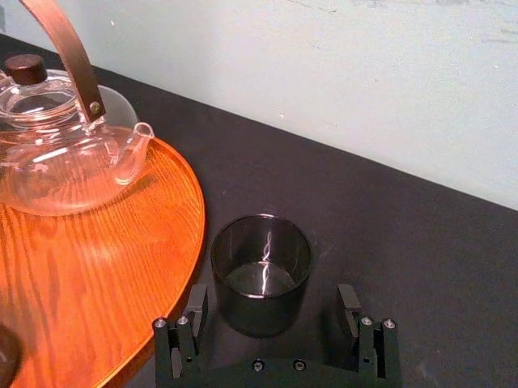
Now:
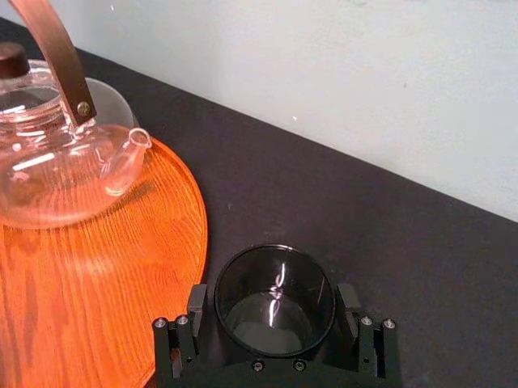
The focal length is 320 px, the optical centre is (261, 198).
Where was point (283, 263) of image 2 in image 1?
[270, 232]
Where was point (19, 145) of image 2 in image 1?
[40, 141]
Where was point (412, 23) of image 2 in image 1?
[376, 26]
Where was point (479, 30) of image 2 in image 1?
[431, 29]
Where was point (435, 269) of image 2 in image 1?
[406, 239]
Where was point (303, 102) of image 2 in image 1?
[288, 100]
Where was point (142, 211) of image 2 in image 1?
[146, 199]
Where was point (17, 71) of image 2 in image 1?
[36, 79]
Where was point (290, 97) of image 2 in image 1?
[276, 96]
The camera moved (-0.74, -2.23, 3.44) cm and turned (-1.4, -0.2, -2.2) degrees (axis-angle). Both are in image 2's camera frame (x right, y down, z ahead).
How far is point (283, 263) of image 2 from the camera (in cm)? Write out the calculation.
Same point in image 1: (270, 232)
Lens distortion: small
Corrected for the turn = (270, 232) rotated by (1.4, 0.2, 2.2) degrees = (270, 224)
Parallax in y = 224 - 263 = -39 px
Pixels from centre = 224 - 198 = 26 px
Depth = (focal length * move down - pixels from centre * move ahead) / parallax = (320 * (-2.23) - 26 * 3.44) / (-39) = (-713.6 - 89.44) / (-39) = -803.04 / (-39) = 20.6 cm
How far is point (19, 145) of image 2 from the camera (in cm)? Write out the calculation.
Same point in image 1: (40, 141)
Lens distortion: small
Corrected for the turn = (40, 141) rotated by (1.4, 0.2, 2.2) degrees = (43, 125)
Parallax in x = 43 - 19 = 24 px
Pixels from centre = 43 - 261 = -218 px
Depth = (focal length * move right - pixels from centre * move ahead) / parallax = (320 * (-0.74) - (-218) * 3.44) / 24 = (-236.8 - (-749.92)) / 24 = 513.12 / 24 = 21.4 cm
